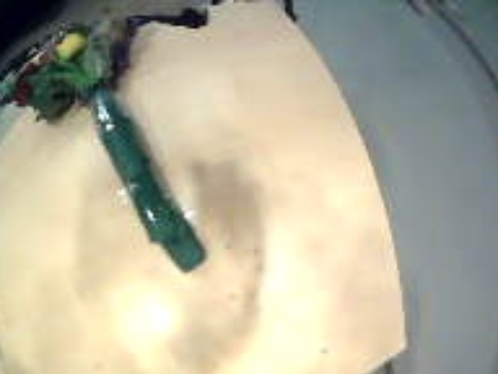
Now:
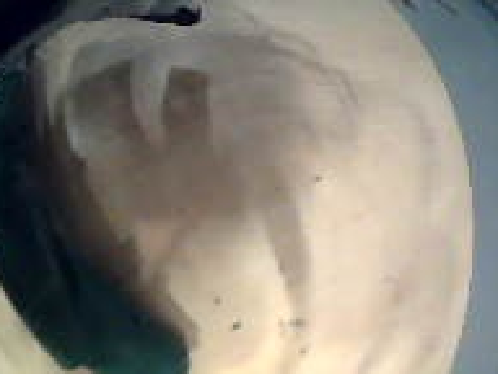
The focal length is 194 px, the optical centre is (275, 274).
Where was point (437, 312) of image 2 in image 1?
[357, 269]
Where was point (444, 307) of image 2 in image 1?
[365, 268]
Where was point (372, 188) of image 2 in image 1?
[290, 194]
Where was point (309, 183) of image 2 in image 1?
[260, 193]
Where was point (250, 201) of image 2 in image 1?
[237, 199]
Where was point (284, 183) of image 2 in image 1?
[250, 193]
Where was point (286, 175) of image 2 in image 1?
[251, 190]
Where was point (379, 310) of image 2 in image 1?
[302, 254]
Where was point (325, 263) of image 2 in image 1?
[267, 225]
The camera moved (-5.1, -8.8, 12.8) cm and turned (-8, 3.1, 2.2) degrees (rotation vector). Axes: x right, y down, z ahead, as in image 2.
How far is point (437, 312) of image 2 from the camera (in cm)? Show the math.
Same point in image 1: (357, 269)
Lens distortion: too large to triangulate
Depth by eye ~ 15.3 cm
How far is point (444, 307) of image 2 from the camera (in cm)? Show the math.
Same point in image 1: (365, 268)
Lens distortion: too large to triangulate
Depth by eye ~ 15.7 cm
